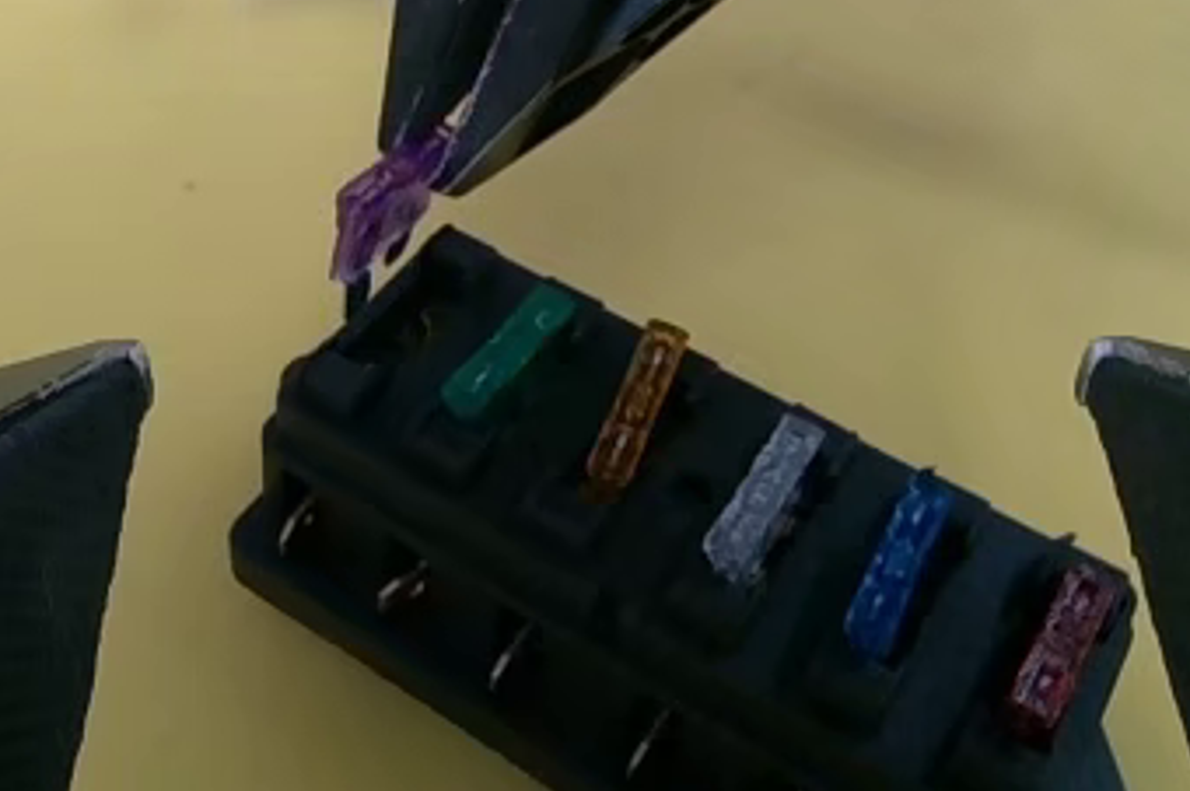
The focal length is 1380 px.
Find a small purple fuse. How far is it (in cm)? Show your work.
Pixel: (383, 208)
Endpoints: (334, 253), (450, 137)
Apparent size = √((450 - 334)² + (253 - 137)²) = 164 px
Physical size ≈ 2.0 cm
Depth = focal length · physical size / apparent size = 1380 · 2.0 / 164 = 16.8 cm
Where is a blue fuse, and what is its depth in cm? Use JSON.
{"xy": [887, 593], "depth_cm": 14.0}
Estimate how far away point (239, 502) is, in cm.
18.0
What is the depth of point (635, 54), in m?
0.15
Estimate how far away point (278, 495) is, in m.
0.17
